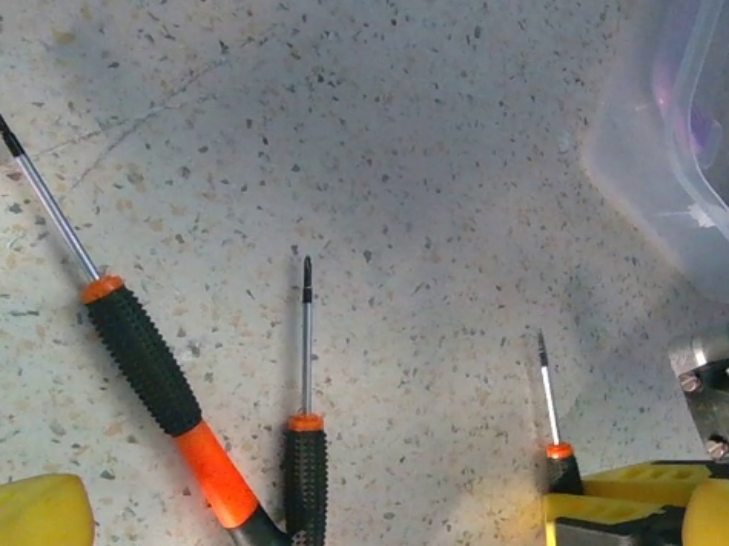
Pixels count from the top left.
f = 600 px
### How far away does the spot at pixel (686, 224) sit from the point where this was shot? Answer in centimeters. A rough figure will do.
26

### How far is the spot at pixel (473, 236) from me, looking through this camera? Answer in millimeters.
235

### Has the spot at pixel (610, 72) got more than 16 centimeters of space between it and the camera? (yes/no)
yes

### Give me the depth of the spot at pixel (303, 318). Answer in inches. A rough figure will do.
7

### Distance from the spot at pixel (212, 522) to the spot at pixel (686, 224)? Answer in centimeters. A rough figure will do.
22

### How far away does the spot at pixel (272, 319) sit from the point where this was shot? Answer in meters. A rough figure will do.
0.19

